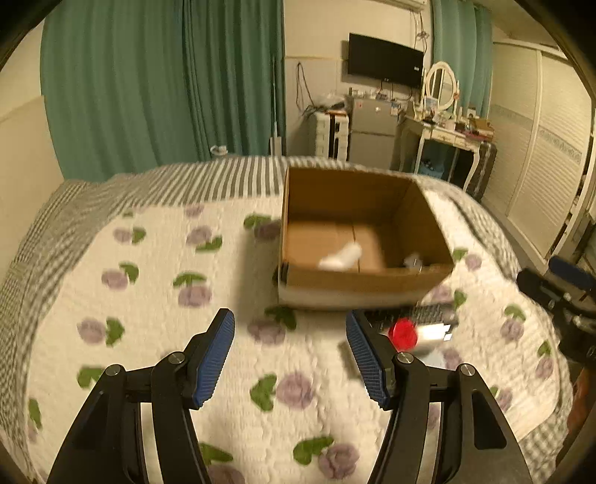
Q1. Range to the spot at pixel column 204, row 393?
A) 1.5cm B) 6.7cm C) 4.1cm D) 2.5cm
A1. B

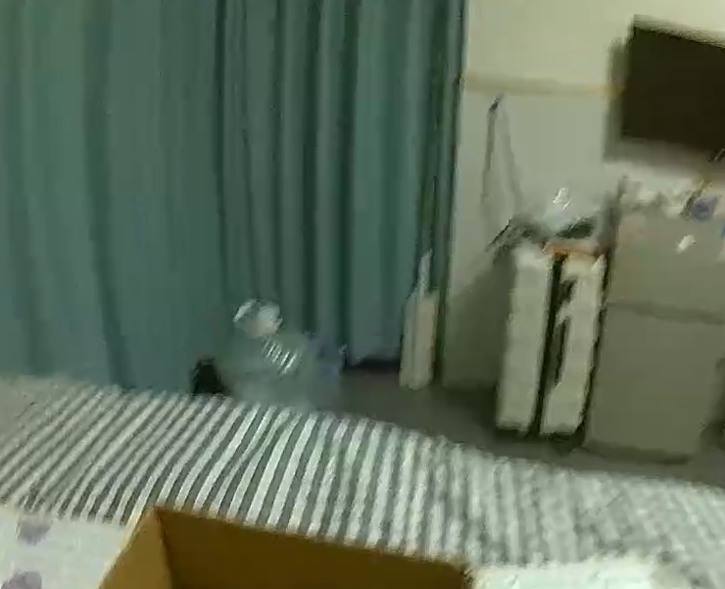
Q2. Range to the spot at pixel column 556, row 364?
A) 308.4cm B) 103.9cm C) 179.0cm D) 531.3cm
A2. C

